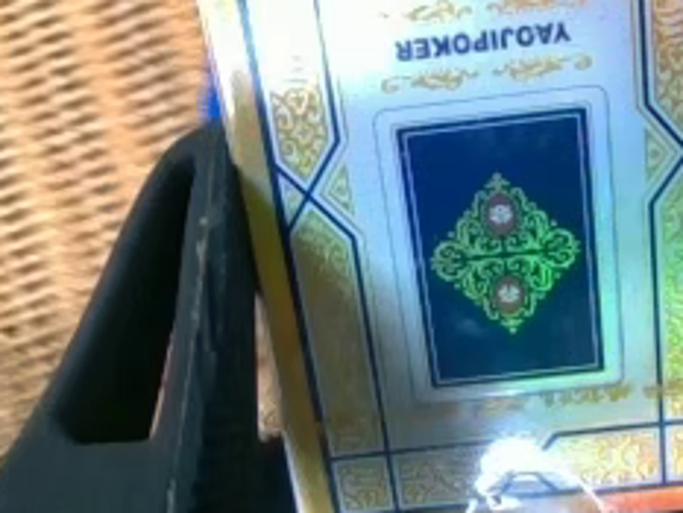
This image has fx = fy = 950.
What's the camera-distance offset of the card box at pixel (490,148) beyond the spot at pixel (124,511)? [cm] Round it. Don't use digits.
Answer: Three centimetres
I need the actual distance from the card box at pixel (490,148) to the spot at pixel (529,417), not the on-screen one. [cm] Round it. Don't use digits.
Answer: Three centimetres
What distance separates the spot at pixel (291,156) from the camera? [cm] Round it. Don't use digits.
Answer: Eleven centimetres
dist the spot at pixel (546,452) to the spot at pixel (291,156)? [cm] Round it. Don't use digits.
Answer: Five centimetres
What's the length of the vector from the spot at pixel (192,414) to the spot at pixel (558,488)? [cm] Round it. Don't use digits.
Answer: Six centimetres
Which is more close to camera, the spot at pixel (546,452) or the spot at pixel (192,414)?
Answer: The spot at pixel (192,414)
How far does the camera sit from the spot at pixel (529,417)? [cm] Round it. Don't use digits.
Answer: Twelve centimetres
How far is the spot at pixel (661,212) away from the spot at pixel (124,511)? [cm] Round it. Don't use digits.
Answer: Seven centimetres
